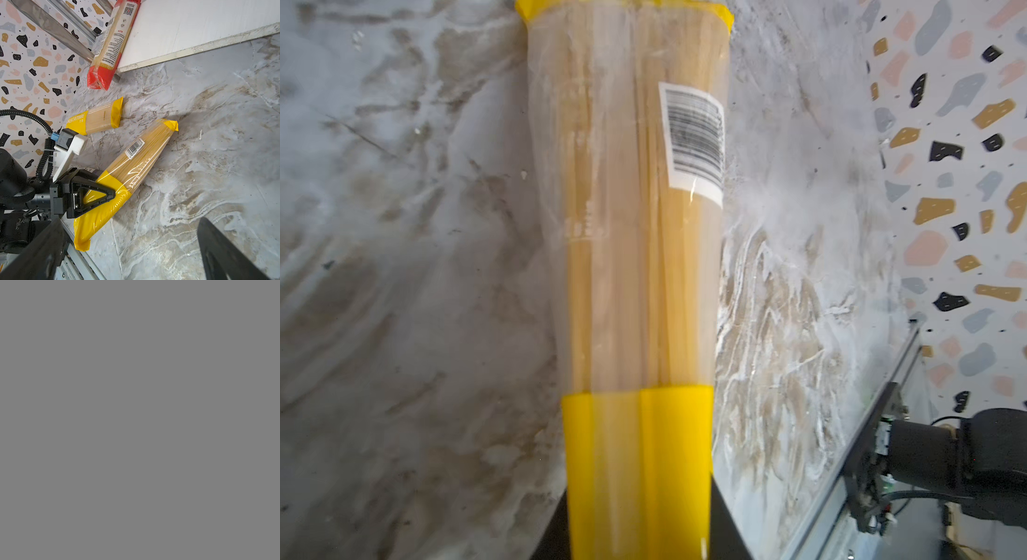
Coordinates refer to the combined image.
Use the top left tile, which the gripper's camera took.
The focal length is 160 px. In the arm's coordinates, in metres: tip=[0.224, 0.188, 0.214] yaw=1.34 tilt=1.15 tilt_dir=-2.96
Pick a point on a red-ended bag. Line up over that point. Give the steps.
Red-ended bag: at (111, 41)
Going straight down, the gripper lands at: (223, 229)
Gap right in the picture ≈ -0.133 m
Gap up in the picture ≈ 0.408 m
Picture right, in the arm's axes = (cos(yaw), sin(yaw)) = (cos(1.34), sin(1.34)) = (0.229, 0.973)
Picture up, in the arm's axes = (-sin(yaw), cos(yaw)) = (-0.973, 0.229)
Move = gap right × picture right + gap up × picture up = -0.133 × (0.229, 0.973) + 0.408 × (-0.973, 0.229) = (-0.427, -0.036) m
Target = tip + move = (0.224, 0.188) + (-0.427, -0.036) = (-0.203, 0.152) m
Length of the move = √((-0.427)² + (-0.036)²) = 0.429 m
Lined up before the move (within 0.02 m)? 0.429 ≥ 0.02, so no
